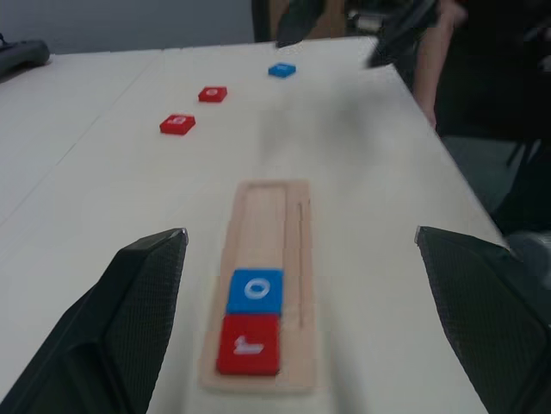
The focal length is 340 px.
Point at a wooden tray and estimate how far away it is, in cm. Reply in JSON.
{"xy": [269, 228], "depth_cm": 23.9}
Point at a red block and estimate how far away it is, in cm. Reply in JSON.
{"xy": [250, 336], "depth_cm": 17.3}
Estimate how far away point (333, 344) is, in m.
0.177
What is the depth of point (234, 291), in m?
0.193
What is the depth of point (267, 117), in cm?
37.8
